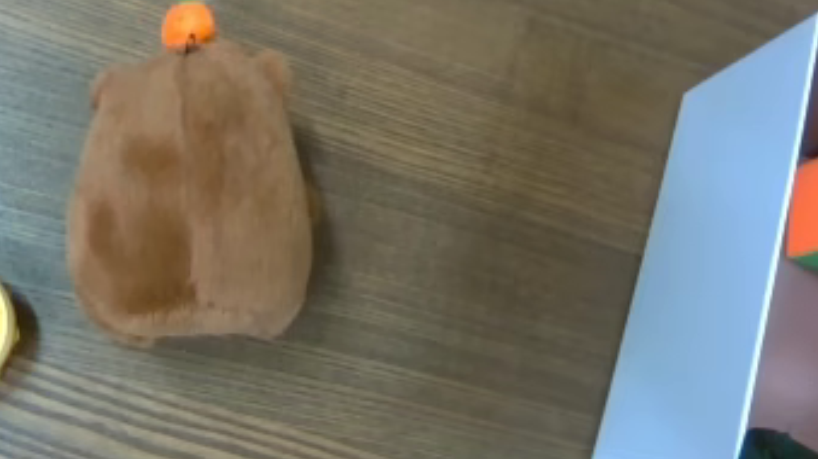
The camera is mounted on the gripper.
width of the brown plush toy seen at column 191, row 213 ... 7 centimeters.
